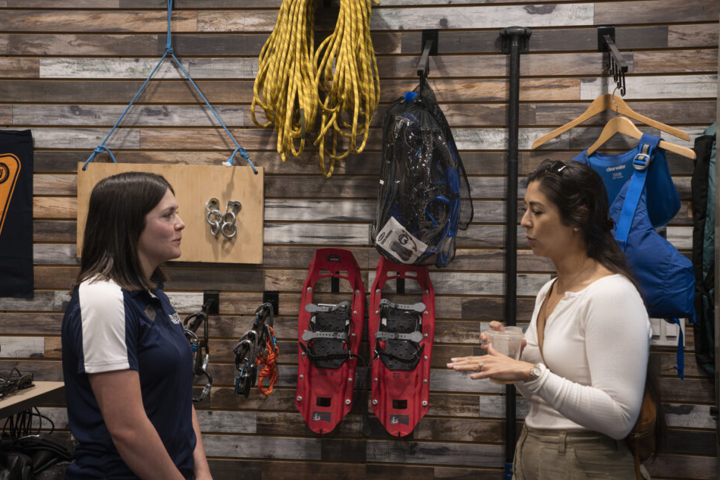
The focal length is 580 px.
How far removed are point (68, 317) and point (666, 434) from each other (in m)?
1.54

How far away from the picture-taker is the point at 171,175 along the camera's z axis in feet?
9.31

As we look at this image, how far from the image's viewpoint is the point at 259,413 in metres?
2.87

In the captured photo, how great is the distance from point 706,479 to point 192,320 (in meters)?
2.49

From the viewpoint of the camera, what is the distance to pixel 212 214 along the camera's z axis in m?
2.84

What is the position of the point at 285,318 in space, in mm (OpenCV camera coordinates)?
(-367, 386, 2863)

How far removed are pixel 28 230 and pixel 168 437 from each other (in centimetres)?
195

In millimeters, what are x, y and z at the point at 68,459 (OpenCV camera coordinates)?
(-1127, 848, 2249)

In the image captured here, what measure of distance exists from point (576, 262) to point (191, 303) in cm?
195

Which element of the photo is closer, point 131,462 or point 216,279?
point 131,462

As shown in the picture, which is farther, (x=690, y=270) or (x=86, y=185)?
(x=86, y=185)

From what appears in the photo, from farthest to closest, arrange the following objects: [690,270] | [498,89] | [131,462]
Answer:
[498,89], [690,270], [131,462]

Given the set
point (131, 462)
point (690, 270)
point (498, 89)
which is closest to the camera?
point (131, 462)

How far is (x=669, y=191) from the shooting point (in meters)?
2.40

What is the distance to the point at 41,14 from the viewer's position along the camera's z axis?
9.64ft

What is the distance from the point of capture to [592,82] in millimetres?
2733

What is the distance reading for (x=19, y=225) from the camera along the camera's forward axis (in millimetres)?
2948

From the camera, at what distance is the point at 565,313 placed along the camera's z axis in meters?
1.55

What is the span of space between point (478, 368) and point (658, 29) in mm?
2077

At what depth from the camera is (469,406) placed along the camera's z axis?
9.11 feet

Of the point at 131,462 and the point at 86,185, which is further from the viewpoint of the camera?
the point at 86,185

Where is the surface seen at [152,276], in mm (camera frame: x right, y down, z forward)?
(-618, 108, 1720)

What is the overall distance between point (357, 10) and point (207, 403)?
201 cm
